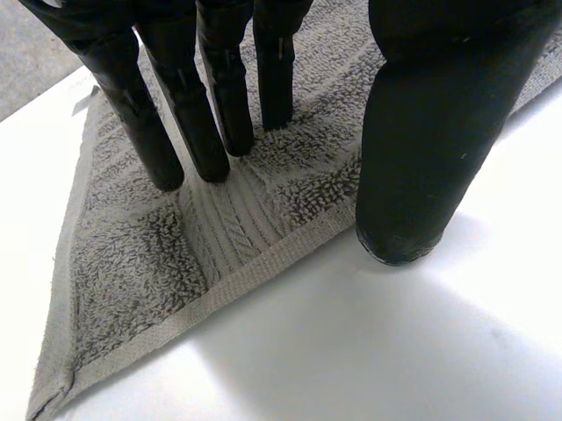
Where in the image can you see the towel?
(133,264)

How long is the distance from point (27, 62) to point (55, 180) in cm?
30.4

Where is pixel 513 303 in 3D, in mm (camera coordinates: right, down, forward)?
(101, 40, 150)

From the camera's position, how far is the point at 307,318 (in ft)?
0.579

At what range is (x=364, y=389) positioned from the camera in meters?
0.152

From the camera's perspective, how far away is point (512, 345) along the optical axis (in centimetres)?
14.3

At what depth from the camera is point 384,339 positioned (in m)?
0.160

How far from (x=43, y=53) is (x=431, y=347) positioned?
656 millimetres

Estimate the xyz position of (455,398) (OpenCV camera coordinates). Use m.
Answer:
(0.071, 0.076, 0.140)

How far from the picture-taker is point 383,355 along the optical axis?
157 mm

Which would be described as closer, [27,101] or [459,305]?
[459,305]

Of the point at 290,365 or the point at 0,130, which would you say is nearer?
the point at 290,365

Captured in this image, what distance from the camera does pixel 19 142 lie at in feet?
1.414

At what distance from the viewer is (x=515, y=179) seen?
175 mm

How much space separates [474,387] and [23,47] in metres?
0.681

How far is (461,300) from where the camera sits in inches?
6.18

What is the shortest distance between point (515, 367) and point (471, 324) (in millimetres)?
22
